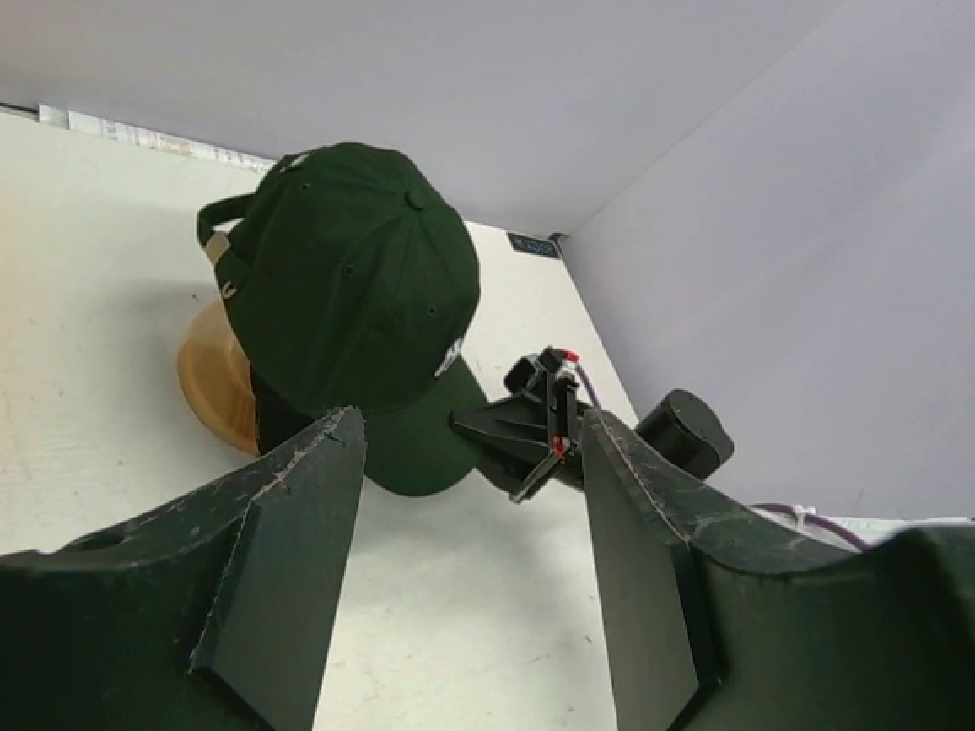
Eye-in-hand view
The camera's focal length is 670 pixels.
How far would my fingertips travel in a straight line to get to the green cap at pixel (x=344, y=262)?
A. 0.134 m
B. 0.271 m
B.
